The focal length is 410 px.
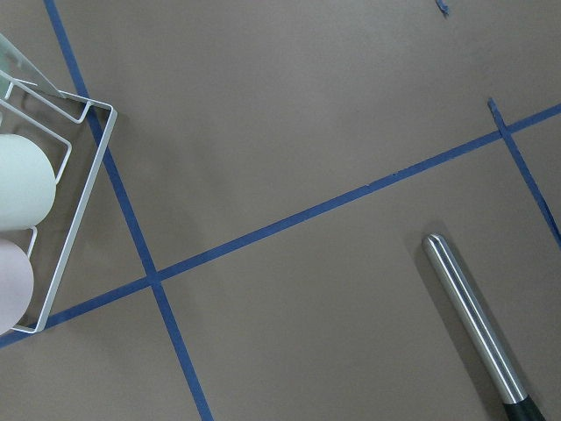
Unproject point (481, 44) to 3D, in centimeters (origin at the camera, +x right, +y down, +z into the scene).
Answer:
(22.8, -19.2, 46.3)

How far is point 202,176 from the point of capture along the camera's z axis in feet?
1.37

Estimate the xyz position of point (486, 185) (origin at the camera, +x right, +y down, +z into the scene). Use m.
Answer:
(0.219, -0.029, 0.436)

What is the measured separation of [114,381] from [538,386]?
16.36 inches

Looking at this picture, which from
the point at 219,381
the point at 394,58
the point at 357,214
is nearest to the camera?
the point at 219,381

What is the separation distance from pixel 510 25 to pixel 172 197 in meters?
0.43

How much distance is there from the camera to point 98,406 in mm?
377

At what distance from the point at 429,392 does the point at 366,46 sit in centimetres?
36.7

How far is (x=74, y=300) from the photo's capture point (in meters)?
0.39

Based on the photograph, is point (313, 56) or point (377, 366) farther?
point (313, 56)

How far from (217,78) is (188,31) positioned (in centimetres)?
6.3

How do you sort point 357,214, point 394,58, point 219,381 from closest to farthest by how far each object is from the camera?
point 219,381
point 357,214
point 394,58

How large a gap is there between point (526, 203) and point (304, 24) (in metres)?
0.31

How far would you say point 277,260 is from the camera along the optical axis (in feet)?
1.34

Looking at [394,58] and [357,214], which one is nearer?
[357,214]

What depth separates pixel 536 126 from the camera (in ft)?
1.48

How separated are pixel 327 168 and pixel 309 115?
6.1cm

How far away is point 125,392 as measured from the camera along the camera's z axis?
0.38 m

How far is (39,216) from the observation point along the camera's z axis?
0.32m

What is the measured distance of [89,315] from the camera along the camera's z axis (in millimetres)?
390

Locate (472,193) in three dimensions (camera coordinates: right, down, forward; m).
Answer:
(0.203, -0.021, 0.434)

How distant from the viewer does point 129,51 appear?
433 mm

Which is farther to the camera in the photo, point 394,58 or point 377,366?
point 394,58
